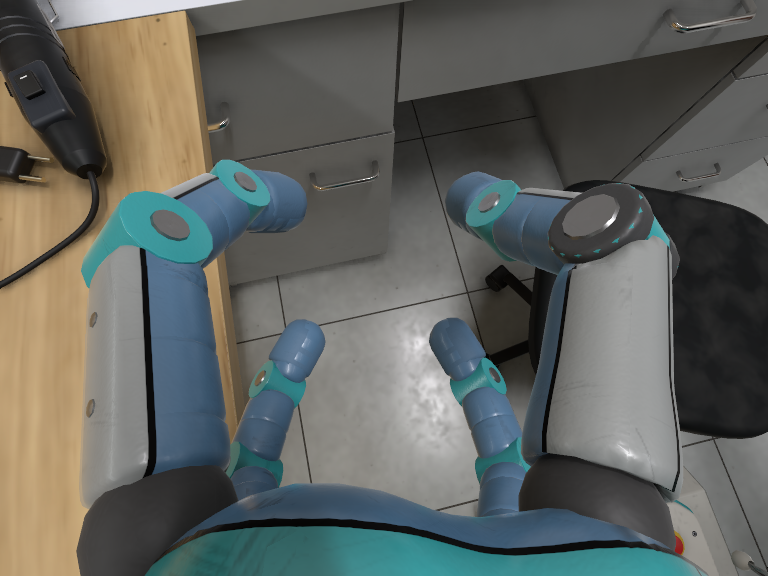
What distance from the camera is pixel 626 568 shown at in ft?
0.108

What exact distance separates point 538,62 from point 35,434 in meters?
0.581

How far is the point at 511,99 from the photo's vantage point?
1.199 meters

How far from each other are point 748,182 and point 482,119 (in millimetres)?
779

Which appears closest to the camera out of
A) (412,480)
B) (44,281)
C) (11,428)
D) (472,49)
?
(11,428)

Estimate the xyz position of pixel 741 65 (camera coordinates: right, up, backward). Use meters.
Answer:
(0.539, 0.335, -0.597)

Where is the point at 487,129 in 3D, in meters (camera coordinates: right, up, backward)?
(0.306, 0.468, -1.171)

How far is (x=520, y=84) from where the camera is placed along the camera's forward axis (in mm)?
1214

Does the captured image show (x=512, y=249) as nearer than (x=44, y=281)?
Yes

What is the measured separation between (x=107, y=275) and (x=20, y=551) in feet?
0.874

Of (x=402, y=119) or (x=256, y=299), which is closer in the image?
(x=256, y=299)

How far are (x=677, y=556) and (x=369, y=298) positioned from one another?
999 millimetres

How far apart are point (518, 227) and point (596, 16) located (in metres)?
0.494

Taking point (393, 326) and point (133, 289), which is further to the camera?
point (393, 326)

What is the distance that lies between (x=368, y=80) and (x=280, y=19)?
0.127 metres

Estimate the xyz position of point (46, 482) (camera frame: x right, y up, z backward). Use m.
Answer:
(-0.190, -0.110, -0.223)

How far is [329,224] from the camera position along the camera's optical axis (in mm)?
773

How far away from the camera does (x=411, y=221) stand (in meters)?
1.091

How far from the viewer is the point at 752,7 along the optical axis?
0.445m

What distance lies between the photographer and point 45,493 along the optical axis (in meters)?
0.222

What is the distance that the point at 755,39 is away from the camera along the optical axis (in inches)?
22.41

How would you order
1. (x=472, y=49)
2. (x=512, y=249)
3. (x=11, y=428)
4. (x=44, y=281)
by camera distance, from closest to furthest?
(x=512, y=249) < (x=11, y=428) < (x=44, y=281) < (x=472, y=49)

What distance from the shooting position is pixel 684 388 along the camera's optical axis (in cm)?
55.0
